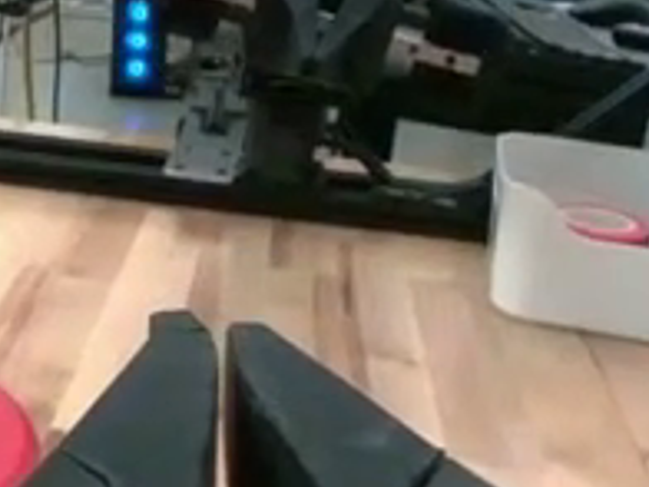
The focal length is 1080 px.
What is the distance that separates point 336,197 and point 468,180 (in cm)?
8.7

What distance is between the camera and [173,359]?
0.314ft

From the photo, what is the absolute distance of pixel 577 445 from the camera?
16.73 inches

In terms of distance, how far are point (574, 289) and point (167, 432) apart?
0.442 m

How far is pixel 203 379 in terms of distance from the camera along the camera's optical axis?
9.0 centimetres

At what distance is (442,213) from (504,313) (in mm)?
103

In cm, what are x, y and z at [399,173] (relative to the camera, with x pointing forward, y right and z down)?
(65.8, 4.2, -4.2)

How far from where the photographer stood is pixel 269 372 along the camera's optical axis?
93 millimetres

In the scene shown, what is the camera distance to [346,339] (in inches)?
18.71

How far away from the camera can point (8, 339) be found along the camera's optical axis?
0.435 metres

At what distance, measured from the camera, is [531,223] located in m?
0.508

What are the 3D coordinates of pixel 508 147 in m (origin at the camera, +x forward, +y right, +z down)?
(0.633, 0.100, -0.055)

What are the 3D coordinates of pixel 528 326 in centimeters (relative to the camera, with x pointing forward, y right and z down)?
(50.5, 8.7, 3.6)

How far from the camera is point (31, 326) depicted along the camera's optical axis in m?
0.445

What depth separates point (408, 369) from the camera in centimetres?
46.0
